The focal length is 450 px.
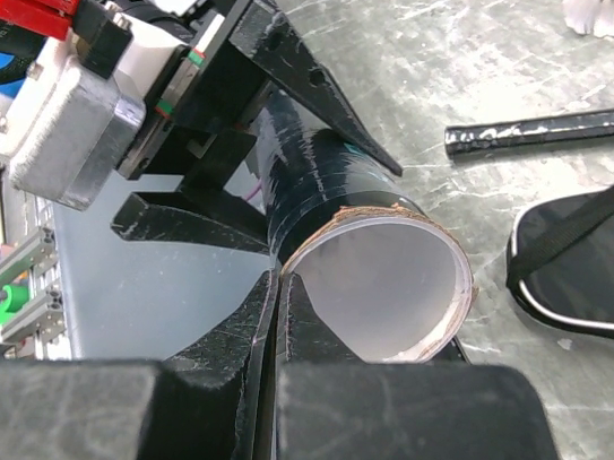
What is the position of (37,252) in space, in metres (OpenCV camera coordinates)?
(-0.447, 0.038, 0.724)

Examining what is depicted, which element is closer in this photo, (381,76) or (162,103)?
(162,103)

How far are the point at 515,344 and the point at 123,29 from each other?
363 mm

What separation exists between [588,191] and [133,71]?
360mm

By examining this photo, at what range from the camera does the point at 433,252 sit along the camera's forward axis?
0.528 feet

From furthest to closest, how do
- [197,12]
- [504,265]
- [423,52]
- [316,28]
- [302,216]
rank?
[316,28] → [423,52] → [197,12] → [504,265] → [302,216]

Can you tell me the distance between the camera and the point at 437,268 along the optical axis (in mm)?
163

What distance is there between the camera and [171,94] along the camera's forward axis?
0.18 meters

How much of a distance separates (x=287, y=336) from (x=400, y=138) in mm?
404

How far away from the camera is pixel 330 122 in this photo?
212 mm

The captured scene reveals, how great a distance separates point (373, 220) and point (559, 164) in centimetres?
31.5

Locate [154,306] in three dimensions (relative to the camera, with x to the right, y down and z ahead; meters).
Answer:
(-0.201, 0.101, 0.580)

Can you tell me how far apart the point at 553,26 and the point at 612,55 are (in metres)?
0.06

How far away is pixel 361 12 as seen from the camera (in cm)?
52.8

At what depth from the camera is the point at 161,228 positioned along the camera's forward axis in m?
0.20

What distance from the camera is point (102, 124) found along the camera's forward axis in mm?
128

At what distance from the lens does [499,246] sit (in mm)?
392

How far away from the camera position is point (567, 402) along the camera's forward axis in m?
0.34

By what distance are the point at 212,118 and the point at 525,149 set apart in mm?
311

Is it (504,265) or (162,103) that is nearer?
(162,103)

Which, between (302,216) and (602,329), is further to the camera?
(602,329)

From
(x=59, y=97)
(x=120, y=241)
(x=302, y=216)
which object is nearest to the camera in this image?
(x=59, y=97)

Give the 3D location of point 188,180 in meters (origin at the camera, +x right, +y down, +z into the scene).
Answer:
(-0.063, -0.026, 0.233)
